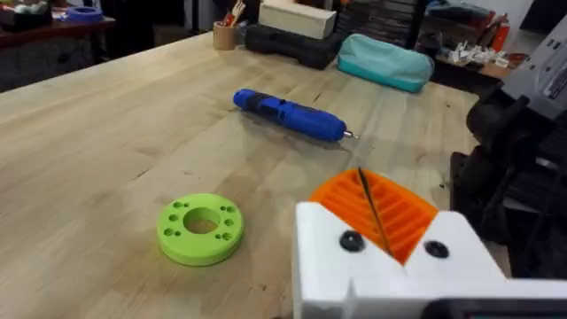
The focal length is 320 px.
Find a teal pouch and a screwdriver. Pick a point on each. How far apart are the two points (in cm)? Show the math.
Teal pouch: pixel (384, 61), depth ≈ 81.6 cm
Screwdriver: pixel (288, 112), depth ≈ 54.1 cm
Difference across the image ≈ 30.4 cm
Depth difference = 81.6 − 54.1 = 27.5 cm
Straight-line distance = √(difference across the image² + depth difference²) = √(30.4² + 27.5²) = 41.0 cm
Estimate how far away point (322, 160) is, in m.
0.500
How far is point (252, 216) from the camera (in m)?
0.384
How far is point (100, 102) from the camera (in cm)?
55.1
